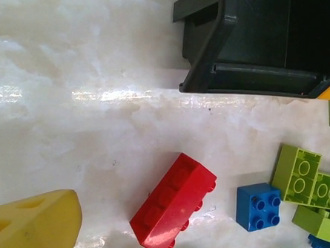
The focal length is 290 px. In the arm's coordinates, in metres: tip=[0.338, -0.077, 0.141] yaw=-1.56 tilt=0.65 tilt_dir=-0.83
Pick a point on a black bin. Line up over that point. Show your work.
Black bin: pixel (289, 1)
Going straight down, the gripper lands at: (122, 142)
Offset right in the picture ≈ 0.143 m
Offset up in the picture ≈ 0.115 m
Picture right, in the arm's axes = (cos(yaw), sin(yaw)) = (cos(-1.56), sin(-1.56)) = (0.011, -1.000)
Picture up, in the arm's axes = (-sin(yaw), cos(yaw)) = (1.000, 0.011)
Move = offset right · picture right + offset up · picture up = 0.143 · (0.011, -1.000) + 0.115 · (1.000, 0.011) = (0.117, -0.142) m
Goal = tip + move = (0.338, -0.077) + (0.117, -0.142) = (0.455, -0.219) m
Length of the move = √(0.117² + (-0.142)²) = 0.184 m
Lined up already (within 0.02 m)? 0.184 ≥ 0.02, so no
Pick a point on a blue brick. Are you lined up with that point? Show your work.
Blue brick: pixel (259, 206)
Going straight down, the gripper lands at: (122, 142)
Offset right in the picture ≈ 0.105 m
Offset up in the picture ≈ -0.059 m
Picture right, in the arm's axes = (cos(yaw), sin(yaw)) = (cos(-1.56), sin(-1.56)) = (0.011, -1.000)
Picture up, in the arm's axes = (-sin(yaw), cos(yaw)) = (1.000, 0.011)
Move = offset right · picture right + offset up · picture up = 0.105 · (0.011, -1.000) + (-0.059) · (1.000, 0.011) = (-0.058, -0.106) m
Goal = tip + move = (0.338, -0.077) + (-0.058, -0.106) = (0.280, -0.183) m
Length of the move = √((-0.058)² + (-0.106)²) = 0.121 m
Lined up (within 0.02 m)? 0.121 ≥ 0.02, so no
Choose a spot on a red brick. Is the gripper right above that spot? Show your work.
Red brick: pixel (173, 203)
Going straight down, the gripper lands at: (122, 142)
Offset right in the picture ≈ 0.027 m
Offset up in the picture ≈ -0.038 m
Picture right, in the arm's axes = (cos(yaw), sin(yaw)) = (cos(-1.56), sin(-1.56)) = (0.011, -1.000)
Picture up, in the arm's axes = (-sin(yaw), cos(yaw)) = (1.000, 0.011)
Move = offset right · picture right + offset up · picture up = 0.027 · (0.011, -1.000) + (-0.038) · (1.000, 0.011) = (-0.038, -0.027) m
Goal = tip + move = (0.338, -0.077) + (-0.038, -0.027) = (0.300, -0.104) m
Length of the move = √((-0.038)² + (-0.027)²) = 0.047 m
Lined up (within 0.02 m)? 0.047 ≥ 0.02, so no
